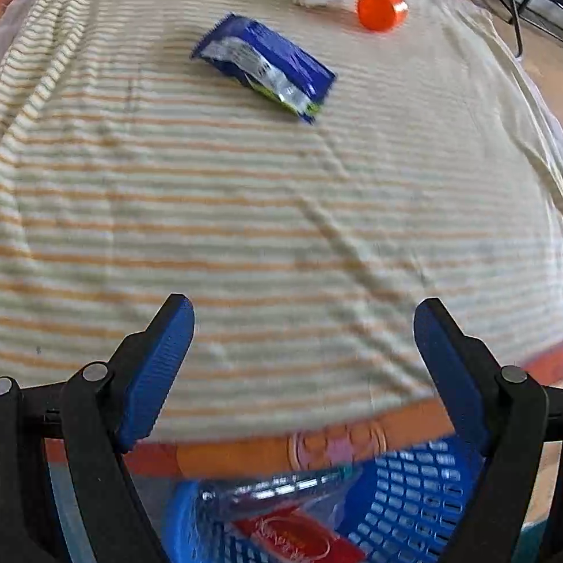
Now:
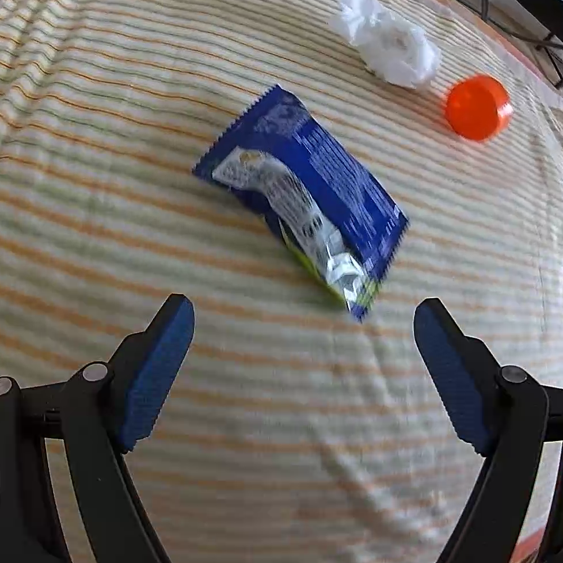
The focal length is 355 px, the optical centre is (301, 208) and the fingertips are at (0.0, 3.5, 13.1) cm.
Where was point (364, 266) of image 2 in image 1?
[306, 93]
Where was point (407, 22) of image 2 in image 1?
out of view
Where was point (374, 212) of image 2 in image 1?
[308, 68]
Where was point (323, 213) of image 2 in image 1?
[270, 62]
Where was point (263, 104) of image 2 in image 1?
[225, 22]
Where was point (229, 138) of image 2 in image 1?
[208, 38]
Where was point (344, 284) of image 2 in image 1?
[293, 100]
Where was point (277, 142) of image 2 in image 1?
[236, 32]
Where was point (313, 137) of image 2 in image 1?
[257, 29]
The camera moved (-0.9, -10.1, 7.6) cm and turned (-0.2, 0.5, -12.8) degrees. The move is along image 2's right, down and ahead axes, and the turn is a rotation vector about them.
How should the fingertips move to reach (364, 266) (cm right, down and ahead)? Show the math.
In image 1: (306, 93)
Lens distortion: small
Without the rotation = (306, 93) rotated by (0.2, -0.5, 12.8) degrees = (328, 95)
Disparity in y = 95 - 266 = -171 px
Pixels from centre = 95 - 208 = -113 px
Depth = (focal length × move down - pixels from centre × move ahead) / disparity = (355 × (-10.1) - (-113) × 7.6) / (-171) = (-3585.5 - (-858.8)) / (-171) = -2726.7 / (-171) = 15.9 cm
Right of the camera = (x - centre x) × depth / focal length = (364 - 301) × 15.9 / 355 = 2.8 cm
Down from the camera = (y - centre y) × depth / focal length = (266 - 208) × 15.9 / 355 = 2.6 cm
From the fingertips = (right, down, depth) - fingertips = (2.8, 2.6, 15.9) - (0.0, 3.5, 13.1) = (2.8, -0.9, 2.8) cm
Between the fingers? no
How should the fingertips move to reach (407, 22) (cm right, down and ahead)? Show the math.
In image 1: out of view, so can't triangulate
Depth ≈ 19.8 cm
Right of the camera ≈ 6.8 cm
Down from the camera ≈ -11.9 cm
From the fingertips = (right, down, depth) - fingertips = (6.8, -11.9, 19.8) - (0.0, 3.5, 13.1) = (6.8, -15.4, 6.7) cm
Between the fingers? no
